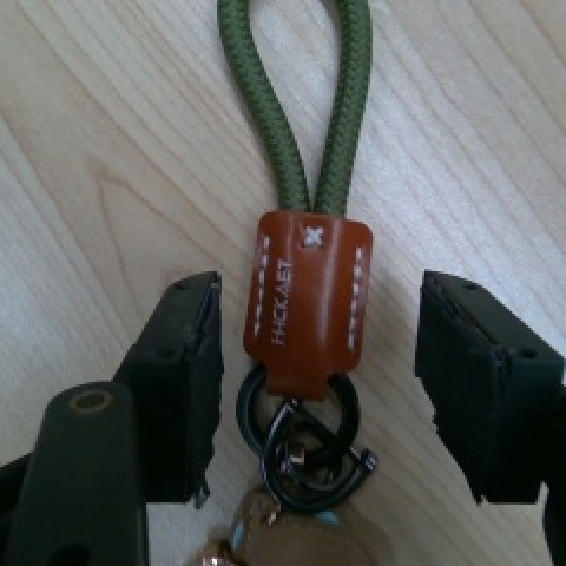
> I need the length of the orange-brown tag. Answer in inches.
1.5 inches
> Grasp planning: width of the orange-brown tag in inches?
0.9 inches
